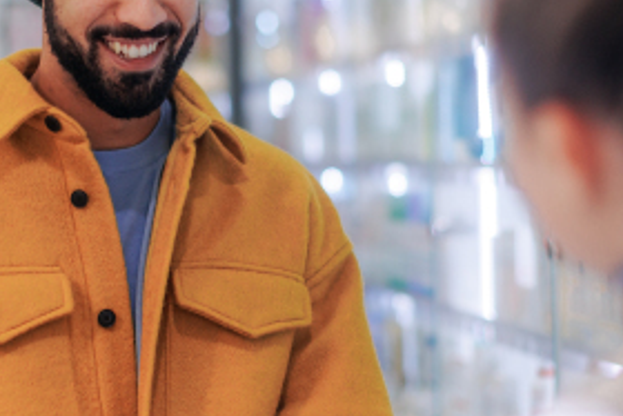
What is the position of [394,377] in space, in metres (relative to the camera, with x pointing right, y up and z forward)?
(0.29, -0.60, 3.73)

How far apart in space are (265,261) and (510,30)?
2.97 feet

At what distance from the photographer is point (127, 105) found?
1.49m

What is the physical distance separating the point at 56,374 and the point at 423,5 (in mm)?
2200

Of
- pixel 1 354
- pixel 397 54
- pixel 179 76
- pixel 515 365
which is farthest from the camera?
pixel 397 54

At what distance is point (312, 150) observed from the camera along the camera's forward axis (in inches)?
172

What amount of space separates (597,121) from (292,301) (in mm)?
924

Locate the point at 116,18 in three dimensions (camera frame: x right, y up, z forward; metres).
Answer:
(-0.27, 0.26, 1.46)

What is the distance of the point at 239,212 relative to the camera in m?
1.54

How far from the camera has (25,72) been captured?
63.8 inches

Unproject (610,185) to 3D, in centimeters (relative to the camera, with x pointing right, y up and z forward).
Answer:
(18, 1, 65)

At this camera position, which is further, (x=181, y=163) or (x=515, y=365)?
(x=515, y=365)

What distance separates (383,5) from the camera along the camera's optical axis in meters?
3.60

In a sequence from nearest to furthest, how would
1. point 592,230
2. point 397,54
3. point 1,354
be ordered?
point 592,230
point 1,354
point 397,54

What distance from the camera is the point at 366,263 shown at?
397 cm

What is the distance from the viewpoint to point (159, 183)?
1.55 meters

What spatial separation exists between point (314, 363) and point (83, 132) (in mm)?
477

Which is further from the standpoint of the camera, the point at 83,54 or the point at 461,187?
the point at 461,187

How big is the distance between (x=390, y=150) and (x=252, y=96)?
1609 millimetres

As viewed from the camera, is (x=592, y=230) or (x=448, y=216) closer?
(x=592, y=230)

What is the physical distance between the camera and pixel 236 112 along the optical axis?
210 inches

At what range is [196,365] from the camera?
1471 millimetres

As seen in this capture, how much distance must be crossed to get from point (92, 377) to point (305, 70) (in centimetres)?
305
